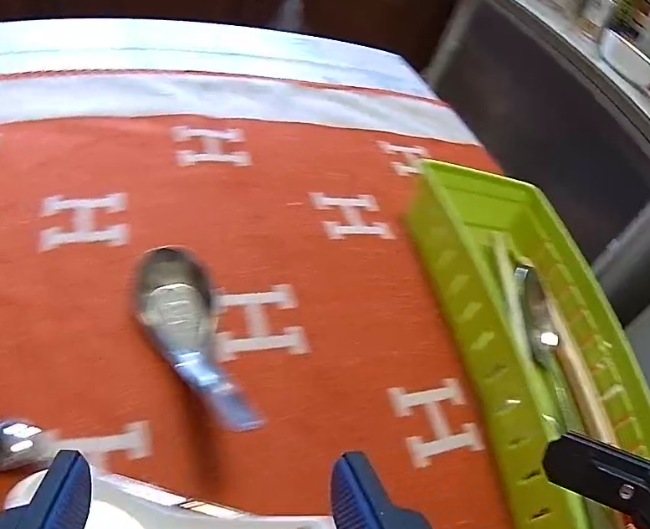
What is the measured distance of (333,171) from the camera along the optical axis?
1.243ft

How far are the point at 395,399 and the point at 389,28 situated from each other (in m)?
0.93

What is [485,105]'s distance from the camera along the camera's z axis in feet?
3.04

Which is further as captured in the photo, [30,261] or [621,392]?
[621,392]

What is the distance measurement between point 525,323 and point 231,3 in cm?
77.9

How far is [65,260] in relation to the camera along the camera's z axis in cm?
24.6

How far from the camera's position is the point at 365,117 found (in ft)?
1.50

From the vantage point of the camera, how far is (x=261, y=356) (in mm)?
250

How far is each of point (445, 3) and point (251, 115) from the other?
0.79 metres

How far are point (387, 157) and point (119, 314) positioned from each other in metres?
0.27

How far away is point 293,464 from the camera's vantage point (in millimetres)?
218

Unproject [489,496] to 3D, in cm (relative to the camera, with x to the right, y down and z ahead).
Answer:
(9.3, 11.6, 24.3)

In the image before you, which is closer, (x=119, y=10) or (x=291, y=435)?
(x=291, y=435)

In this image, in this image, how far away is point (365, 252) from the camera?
32.9 centimetres

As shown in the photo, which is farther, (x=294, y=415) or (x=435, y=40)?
(x=435, y=40)

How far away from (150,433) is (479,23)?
3.207 ft

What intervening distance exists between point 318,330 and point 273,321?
25 millimetres

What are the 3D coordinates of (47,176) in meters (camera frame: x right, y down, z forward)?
(-0.167, -0.059, 0.281)

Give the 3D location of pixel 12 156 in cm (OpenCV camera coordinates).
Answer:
(-19.6, -7.7, 28.3)

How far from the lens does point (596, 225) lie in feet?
2.38

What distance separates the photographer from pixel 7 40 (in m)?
0.39

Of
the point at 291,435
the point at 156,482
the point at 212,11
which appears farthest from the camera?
the point at 212,11

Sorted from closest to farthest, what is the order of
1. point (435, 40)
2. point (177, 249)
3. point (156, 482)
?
1. point (156, 482)
2. point (177, 249)
3. point (435, 40)
